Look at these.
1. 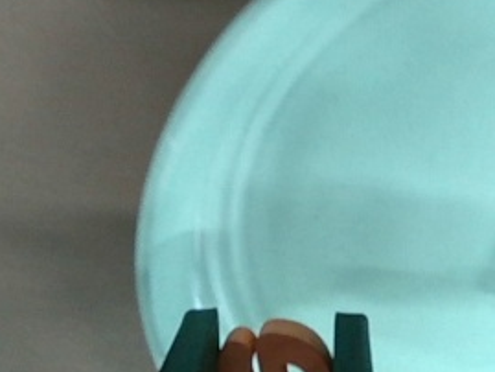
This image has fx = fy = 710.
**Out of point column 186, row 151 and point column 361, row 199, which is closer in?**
Point column 186, row 151.

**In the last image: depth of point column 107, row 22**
16.9 centimetres.

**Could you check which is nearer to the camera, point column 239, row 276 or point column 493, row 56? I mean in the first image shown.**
Point column 493, row 56.

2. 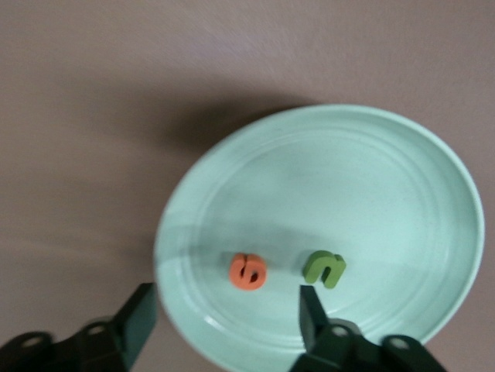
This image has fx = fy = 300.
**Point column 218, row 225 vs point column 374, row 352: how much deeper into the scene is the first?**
8.9 centimetres.

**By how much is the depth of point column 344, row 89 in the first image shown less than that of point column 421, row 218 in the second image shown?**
2.8 centimetres.

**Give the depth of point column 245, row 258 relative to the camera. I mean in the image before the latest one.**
18.9 centimetres.

